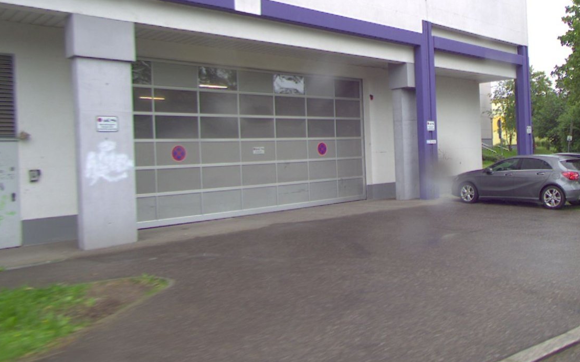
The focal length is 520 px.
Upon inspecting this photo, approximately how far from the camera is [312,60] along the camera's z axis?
16378 millimetres

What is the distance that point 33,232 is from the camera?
470 inches

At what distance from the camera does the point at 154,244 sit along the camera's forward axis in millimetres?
10672

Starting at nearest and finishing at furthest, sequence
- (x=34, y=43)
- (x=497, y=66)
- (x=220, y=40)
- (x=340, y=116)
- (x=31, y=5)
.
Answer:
(x=31, y=5) < (x=34, y=43) < (x=220, y=40) < (x=340, y=116) < (x=497, y=66)

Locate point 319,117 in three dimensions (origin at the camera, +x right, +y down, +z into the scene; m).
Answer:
(1.01, -2.00, 17.09)

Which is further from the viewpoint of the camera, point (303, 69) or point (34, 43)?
point (303, 69)

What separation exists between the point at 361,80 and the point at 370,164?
2.91 m

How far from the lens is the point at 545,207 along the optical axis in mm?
13177

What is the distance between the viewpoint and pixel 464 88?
70.4 ft

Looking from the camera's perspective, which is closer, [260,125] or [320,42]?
[320,42]

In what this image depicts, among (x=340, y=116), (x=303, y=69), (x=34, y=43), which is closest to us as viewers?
(x=34, y=43)

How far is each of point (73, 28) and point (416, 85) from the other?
33.7 feet

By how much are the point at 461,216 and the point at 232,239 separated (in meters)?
5.51

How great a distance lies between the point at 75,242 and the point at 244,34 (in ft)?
18.8

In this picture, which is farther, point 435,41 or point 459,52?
point 459,52

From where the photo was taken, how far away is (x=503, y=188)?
14302 millimetres

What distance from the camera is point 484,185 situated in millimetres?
14782

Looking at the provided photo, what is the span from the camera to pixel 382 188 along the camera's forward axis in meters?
18.4

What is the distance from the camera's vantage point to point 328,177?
56.8ft

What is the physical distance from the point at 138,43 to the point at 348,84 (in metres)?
8.69

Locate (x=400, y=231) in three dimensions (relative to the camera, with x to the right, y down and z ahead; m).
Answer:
(2.25, 1.00, 10.46)

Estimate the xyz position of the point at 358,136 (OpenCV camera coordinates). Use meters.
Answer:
(2.43, -1.50, 18.17)

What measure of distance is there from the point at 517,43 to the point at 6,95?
18175 mm
